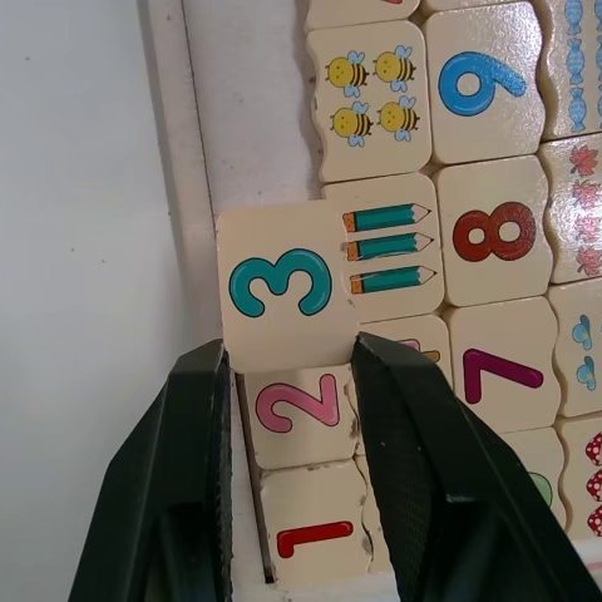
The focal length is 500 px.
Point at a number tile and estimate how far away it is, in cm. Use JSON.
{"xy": [488, 113], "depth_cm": 11.9}
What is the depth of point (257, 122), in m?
0.12
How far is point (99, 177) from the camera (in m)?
0.12
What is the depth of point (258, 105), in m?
0.12
